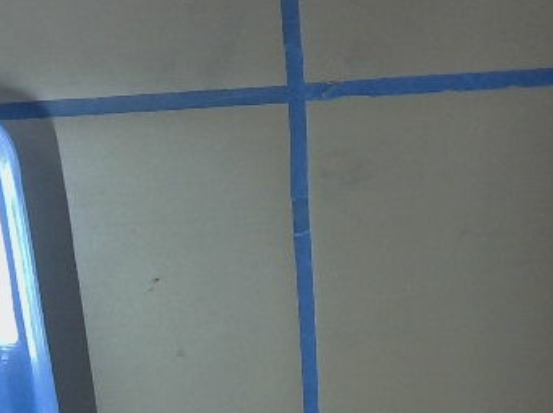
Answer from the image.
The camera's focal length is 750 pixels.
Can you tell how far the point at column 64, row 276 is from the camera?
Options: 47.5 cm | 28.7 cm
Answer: 47.5 cm
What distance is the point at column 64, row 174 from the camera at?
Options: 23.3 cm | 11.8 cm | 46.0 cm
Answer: 46.0 cm
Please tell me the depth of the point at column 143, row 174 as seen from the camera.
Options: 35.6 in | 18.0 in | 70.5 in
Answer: 18.0 in
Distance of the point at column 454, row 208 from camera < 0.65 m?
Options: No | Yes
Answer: Yes
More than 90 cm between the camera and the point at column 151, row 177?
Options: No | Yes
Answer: No
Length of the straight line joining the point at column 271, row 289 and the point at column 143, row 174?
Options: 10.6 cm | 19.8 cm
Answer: 10.6 cm
